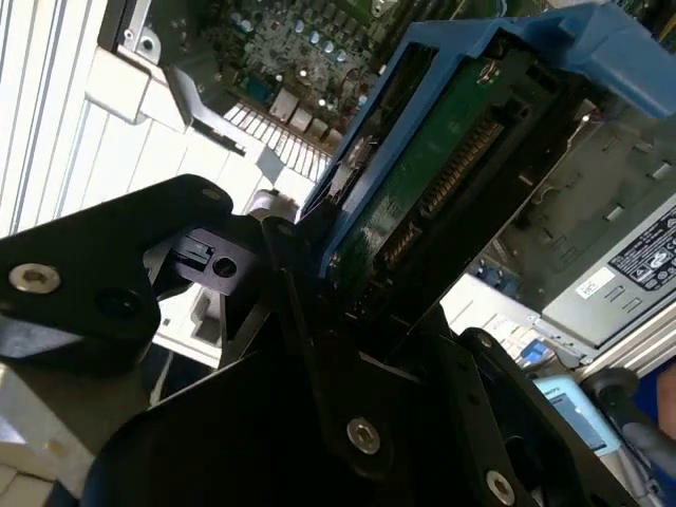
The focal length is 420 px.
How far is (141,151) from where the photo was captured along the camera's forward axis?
0.431 m

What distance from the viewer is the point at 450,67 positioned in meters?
0.101

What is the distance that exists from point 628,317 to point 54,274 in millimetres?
372

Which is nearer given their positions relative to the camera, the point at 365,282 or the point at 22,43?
the point at 365,282

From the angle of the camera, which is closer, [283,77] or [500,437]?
[500,437]

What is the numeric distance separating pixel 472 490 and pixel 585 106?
0.075 meters

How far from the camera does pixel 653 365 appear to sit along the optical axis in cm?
58.2

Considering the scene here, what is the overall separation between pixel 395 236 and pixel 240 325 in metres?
0.043

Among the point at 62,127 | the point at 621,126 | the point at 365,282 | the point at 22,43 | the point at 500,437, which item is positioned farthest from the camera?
the point at 62,127

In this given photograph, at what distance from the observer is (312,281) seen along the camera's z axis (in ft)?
0.306

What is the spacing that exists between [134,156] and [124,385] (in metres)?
0.430

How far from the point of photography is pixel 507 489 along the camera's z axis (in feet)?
0.221

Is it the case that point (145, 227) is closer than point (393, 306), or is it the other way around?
point (145, 227)

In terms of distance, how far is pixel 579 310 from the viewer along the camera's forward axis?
315mm

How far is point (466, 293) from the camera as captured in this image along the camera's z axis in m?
0.302

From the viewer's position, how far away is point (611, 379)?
585mm

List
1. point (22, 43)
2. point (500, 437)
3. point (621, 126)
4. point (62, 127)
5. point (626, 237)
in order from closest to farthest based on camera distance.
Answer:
point (500, 437)
point (626, 237)
point (621, 126)
point (22, 43)
point (62, 127)

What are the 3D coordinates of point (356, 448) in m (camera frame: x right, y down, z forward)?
(0.003, 0.028, 0.061)

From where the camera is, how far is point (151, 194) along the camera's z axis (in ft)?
0.306

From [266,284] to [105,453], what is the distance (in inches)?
1.94

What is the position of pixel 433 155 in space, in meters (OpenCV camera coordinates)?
(0.022, -0.024, 0.098)

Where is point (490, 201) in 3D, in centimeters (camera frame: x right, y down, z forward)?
(3.4, -1.2, 9.2)

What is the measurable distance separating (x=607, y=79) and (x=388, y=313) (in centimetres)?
6.6
